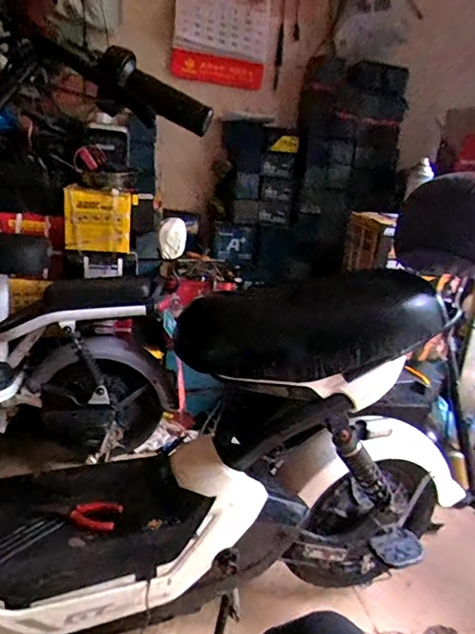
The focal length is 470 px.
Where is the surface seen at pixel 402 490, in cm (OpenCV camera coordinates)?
(37.3, 39.3, 105.4)

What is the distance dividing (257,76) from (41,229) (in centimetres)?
114.7

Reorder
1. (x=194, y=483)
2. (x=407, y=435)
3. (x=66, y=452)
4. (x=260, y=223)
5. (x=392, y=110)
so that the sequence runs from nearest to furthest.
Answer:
(x=194, y=483) < (x=407, y=435) < (x=66, y=452) < (x=392, y=110) < (x=260, y=223)

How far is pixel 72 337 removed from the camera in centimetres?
126.7

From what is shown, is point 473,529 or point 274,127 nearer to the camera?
point 473,529

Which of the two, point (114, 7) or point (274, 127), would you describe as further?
point (274, 127)

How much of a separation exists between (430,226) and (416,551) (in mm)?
646

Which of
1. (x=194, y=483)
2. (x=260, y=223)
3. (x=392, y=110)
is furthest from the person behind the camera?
(x=260, y=223)

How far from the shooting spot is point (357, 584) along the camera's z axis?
114.1cm

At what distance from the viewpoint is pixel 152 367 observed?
55.94 inches

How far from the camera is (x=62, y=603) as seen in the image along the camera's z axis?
71.2 cm

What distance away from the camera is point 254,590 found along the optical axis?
1.110 meters

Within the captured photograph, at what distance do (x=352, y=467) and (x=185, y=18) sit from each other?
172.4cm

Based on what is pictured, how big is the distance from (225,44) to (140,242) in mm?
864

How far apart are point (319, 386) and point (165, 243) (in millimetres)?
616

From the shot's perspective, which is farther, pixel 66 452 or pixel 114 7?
pixel 114 7

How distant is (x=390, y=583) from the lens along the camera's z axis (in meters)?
1.145

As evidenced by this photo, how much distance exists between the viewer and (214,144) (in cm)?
183.5

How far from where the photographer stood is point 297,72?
1944 millimetres

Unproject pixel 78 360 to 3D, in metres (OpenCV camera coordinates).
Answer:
(-0.446, 0.122, 1.306)

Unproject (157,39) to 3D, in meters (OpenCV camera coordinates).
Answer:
(-0.307, -1.069, 1.795)

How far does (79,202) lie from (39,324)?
0.394m

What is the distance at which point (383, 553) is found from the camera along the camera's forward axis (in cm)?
94.0
